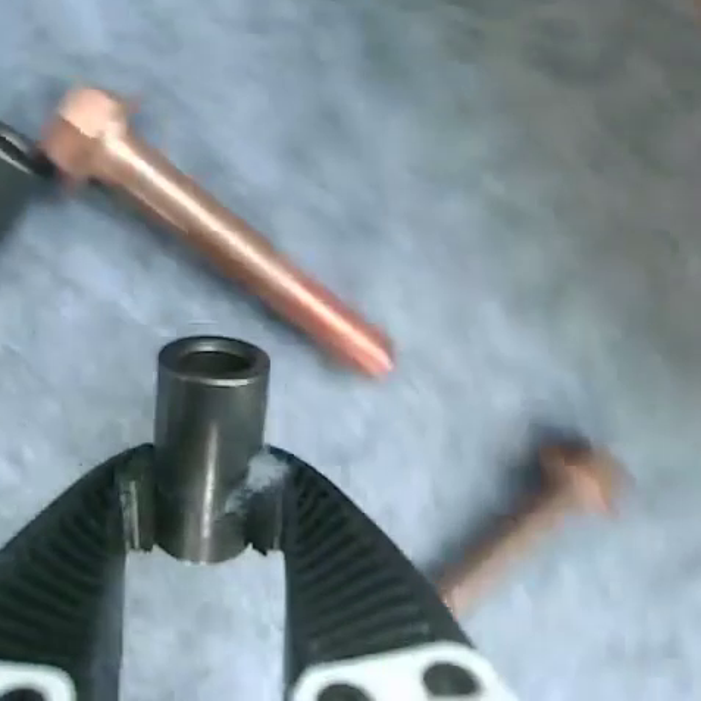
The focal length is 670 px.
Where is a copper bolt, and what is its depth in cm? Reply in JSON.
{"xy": [88, 141], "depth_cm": 11.7}
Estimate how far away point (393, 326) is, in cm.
13.5
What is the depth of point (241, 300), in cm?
13.4
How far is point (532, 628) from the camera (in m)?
0.159
